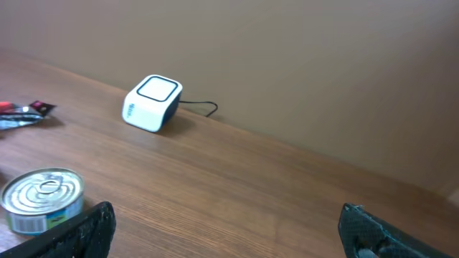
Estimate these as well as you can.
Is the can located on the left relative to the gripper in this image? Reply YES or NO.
YES.
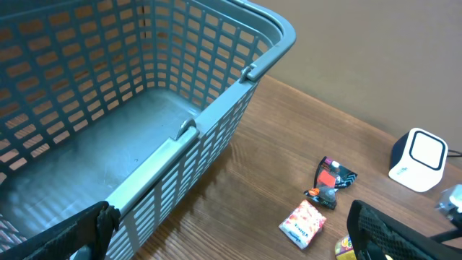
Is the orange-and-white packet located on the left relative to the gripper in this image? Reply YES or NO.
NO.
